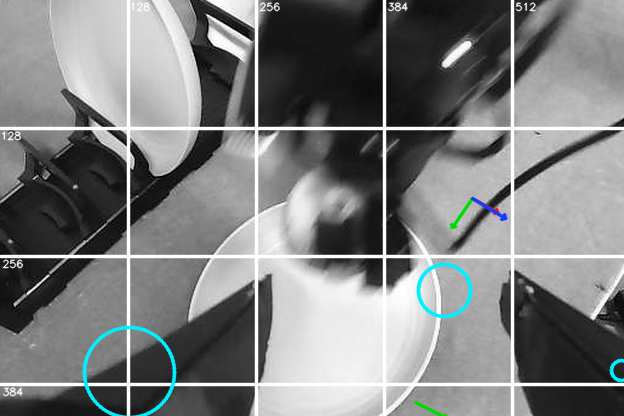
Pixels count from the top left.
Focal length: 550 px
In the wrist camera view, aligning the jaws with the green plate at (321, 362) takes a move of 2.1 inches to the left and 8.5 inches down.
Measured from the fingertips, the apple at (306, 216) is 6.9 inches away.
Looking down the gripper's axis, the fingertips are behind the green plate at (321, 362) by 9.5 inches.
